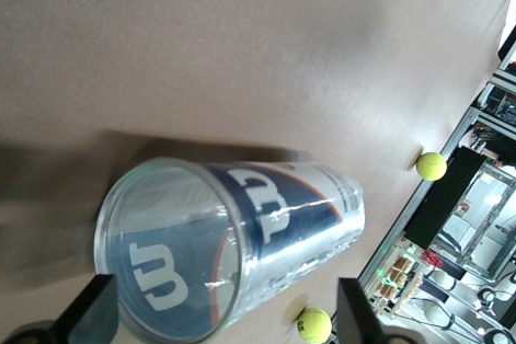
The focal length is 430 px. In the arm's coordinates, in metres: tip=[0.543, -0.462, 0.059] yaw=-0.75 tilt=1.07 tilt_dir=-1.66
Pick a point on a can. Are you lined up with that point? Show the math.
Can: at (201, 241)
Spot straight below the gripper: (227, 305)
Gap right in the picture ≈ 0.019 m (measured in the arm's xy plane; from this camera angle, the point appears left of the landing spot)
Gap up in the picture ≈ -0.018 m (measured in the arm's xy plane; from this camera angle, the point appears above the landing spot)
Picture right, in the arm's axes = (cos(yaw), sin(yaw)) = (cos(-0.75), sin(-0.75)) = (0.732, -0.682)
Picture up, in the arm's axes = (-sin(yaw), cos(yaw)) = (0.682, 0.732)
Move = gap right × picture right + gap up × picture up = 0.019 × (0.732, -0.682) + (-0.018) × (0.682, 0.732) = (0.002, -0.026) m
Target = tip + move = (0.543, -0.462) + (0.002, -0.026) = (0.545, -0.488) m
Length of the move = √(0.002² + (-0.026)²) = 0.026 m
Lined up (within 0.02 m)? 0.026 ≥ 0.02, so no
